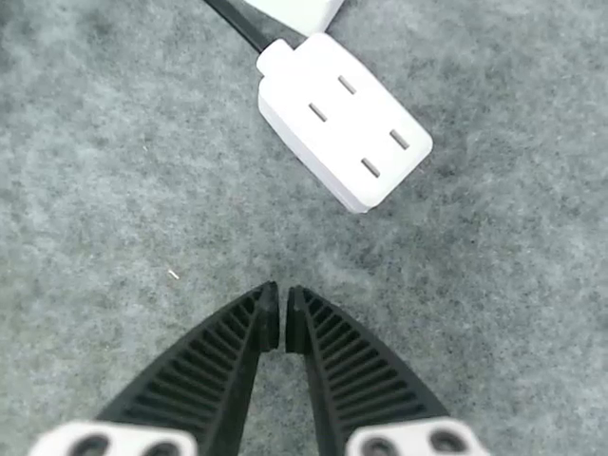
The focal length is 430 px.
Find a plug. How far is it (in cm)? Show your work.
Location: (343, 123)
Edges: (269, 46), (399, 183)
Size in pixels = sqrt((399 - 269)**2 + (183 - 46)**2) = 189 px
Physical size ~ 5.8 cm
Depth = focal length * physical size / size in pixels = 430 * 5.8 / 189 = 13.2 cm
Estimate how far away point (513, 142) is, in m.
0.152
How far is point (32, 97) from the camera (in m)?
0.136
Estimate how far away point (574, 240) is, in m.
0.151
